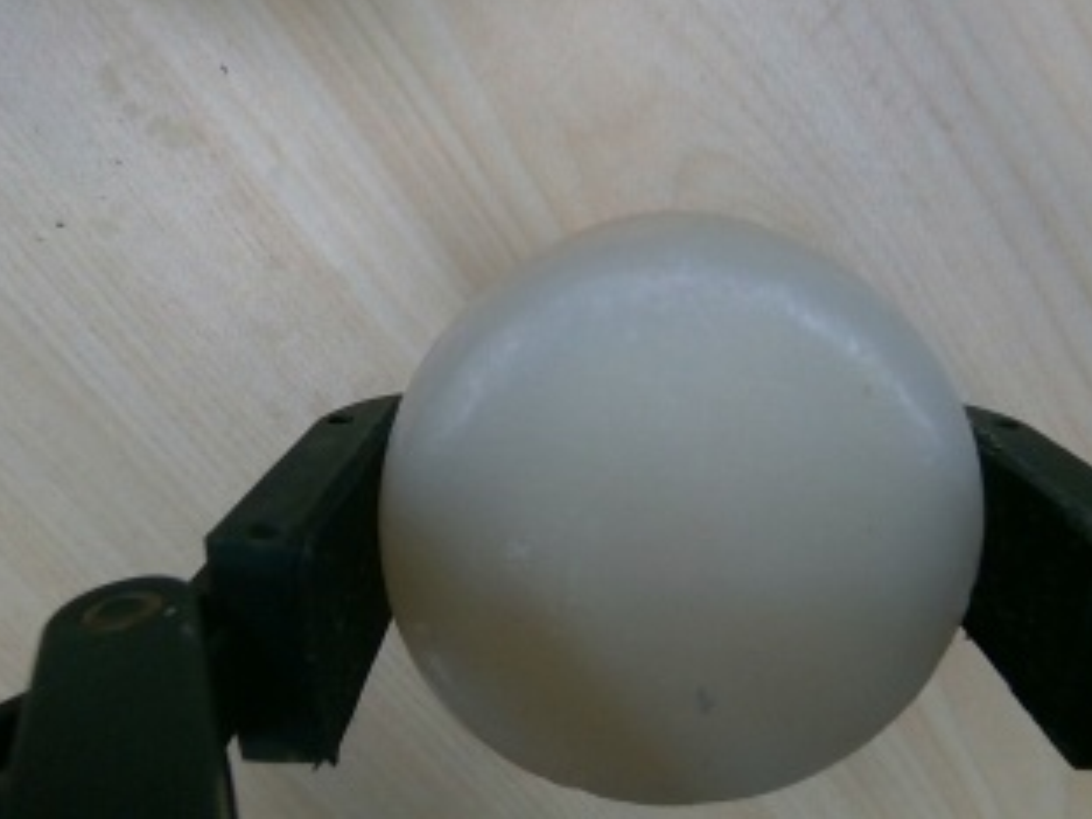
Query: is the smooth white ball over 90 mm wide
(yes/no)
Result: no
